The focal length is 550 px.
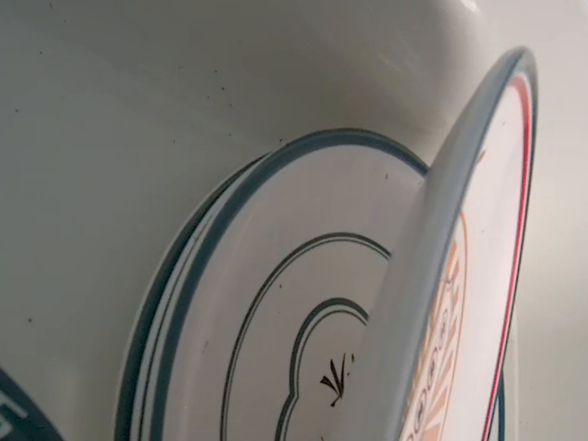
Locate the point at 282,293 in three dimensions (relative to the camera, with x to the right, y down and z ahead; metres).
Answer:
(-0.004, 0.021, 0.158)

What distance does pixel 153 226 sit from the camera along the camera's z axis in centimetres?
14.5

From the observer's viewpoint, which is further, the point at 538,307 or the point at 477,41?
the point at 538,307

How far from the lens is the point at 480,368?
0.170m

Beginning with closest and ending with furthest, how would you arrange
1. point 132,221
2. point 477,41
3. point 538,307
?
point 132,221 → point 477,41 → point 538,307

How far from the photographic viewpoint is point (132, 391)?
11.6 cm

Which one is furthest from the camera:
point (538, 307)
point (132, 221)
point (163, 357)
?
point (538, 307)

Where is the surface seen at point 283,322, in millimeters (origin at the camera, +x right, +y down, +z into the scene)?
(-3, 29, 158)

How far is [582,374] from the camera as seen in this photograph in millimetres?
260

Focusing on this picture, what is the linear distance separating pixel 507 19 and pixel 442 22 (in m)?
0.018

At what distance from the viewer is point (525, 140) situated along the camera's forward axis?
167 millimetres

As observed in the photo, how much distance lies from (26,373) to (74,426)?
0.016m

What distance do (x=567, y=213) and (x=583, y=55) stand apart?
84mm

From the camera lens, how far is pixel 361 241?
0.187 m

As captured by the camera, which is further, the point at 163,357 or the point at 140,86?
the point at 140,86

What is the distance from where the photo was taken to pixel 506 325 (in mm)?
184

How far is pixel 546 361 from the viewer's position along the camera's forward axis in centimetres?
27.0

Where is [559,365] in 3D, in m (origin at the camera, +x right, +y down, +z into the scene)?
(0.135, 0.070, 0.266)

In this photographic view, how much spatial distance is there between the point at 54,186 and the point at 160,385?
48 mm

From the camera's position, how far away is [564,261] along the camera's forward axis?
0.845 feet

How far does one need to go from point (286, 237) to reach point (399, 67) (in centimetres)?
5.6

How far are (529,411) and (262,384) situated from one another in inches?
7.35
